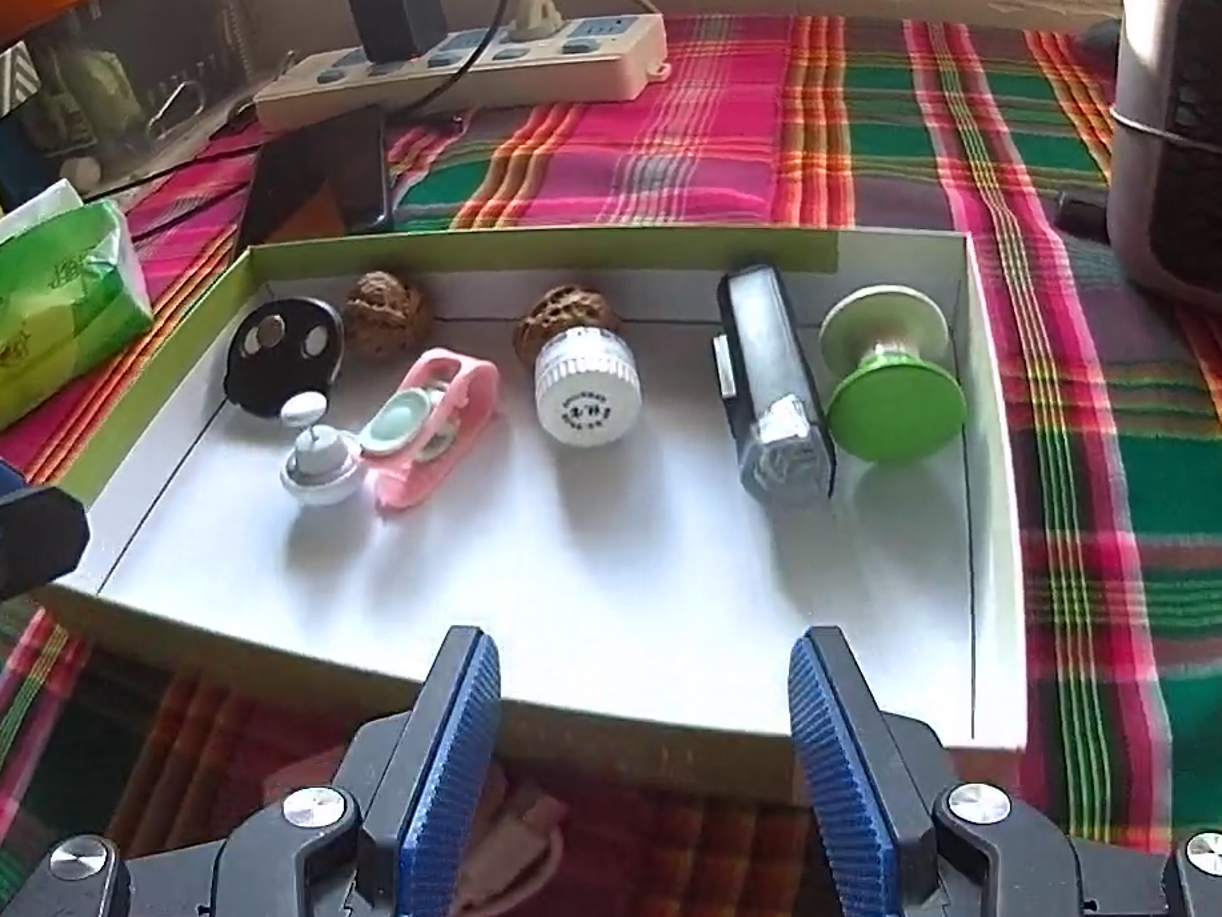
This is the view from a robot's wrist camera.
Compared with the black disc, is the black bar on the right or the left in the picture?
right
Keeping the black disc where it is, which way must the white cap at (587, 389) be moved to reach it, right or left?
left
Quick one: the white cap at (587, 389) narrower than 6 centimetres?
yes
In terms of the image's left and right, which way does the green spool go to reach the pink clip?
left
